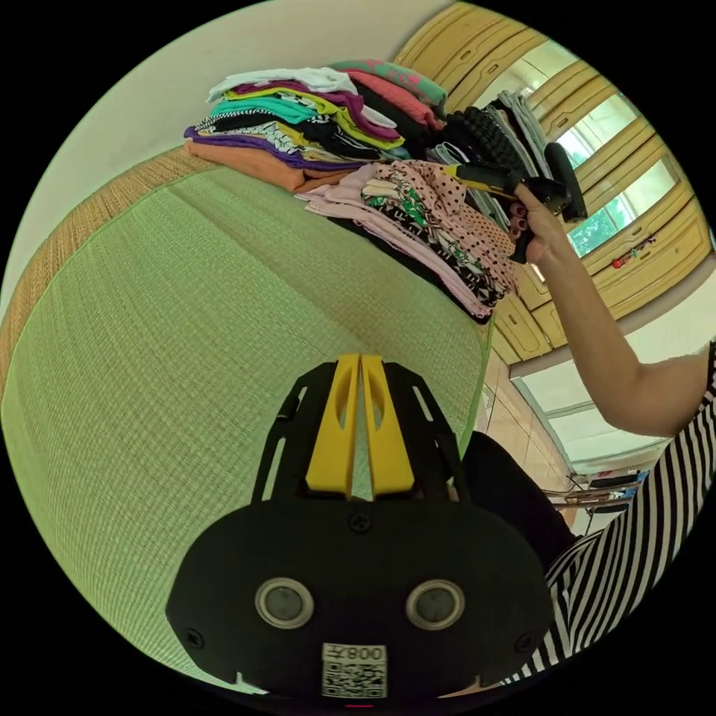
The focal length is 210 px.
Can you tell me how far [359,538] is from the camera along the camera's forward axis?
45 mm

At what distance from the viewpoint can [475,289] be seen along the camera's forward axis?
51.7 centimetres

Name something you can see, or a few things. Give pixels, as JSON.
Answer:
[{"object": "green mat", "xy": [187, 335]}, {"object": "yellow wooden cupboards", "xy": [656, 246]}]
